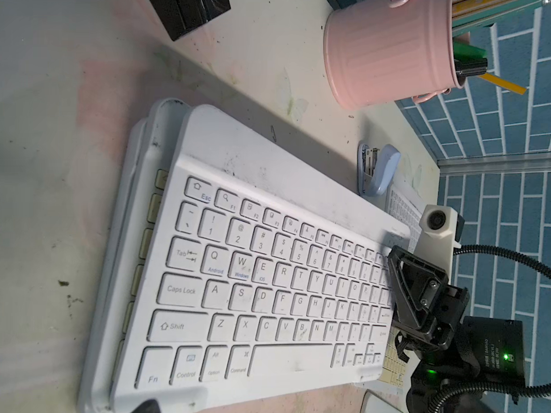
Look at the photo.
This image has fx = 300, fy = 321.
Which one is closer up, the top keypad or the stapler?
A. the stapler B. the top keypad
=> B.
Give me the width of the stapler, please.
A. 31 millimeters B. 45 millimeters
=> B.
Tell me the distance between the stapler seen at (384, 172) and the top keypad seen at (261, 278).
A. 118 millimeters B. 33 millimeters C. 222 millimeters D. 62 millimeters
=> C.
